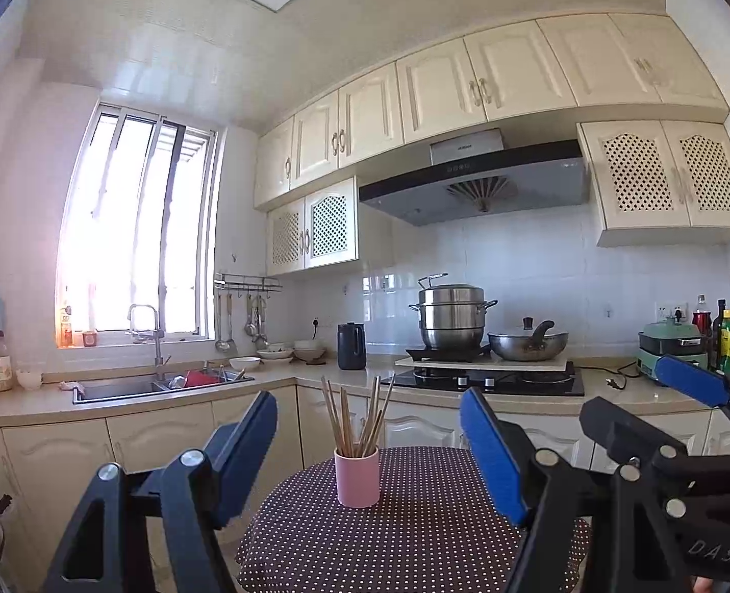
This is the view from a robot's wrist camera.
What's the distance from my viewpoint to pixel (322,274)? Measure in feet. Answer: ~6.4 ft
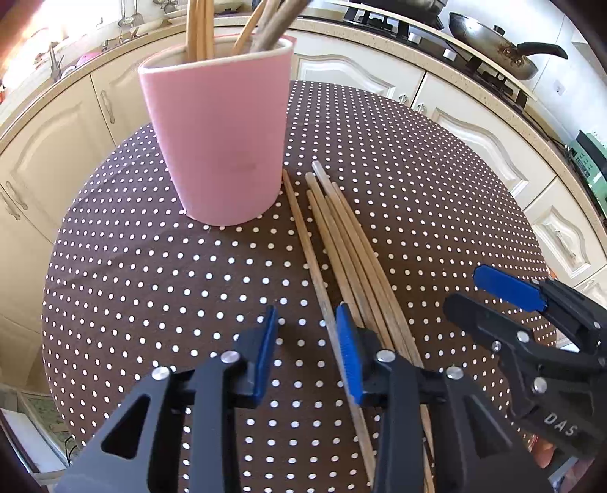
What's the distance from my viewpoint to pixel (245,306)? Measure in feet. Answer: ~0.4 ft
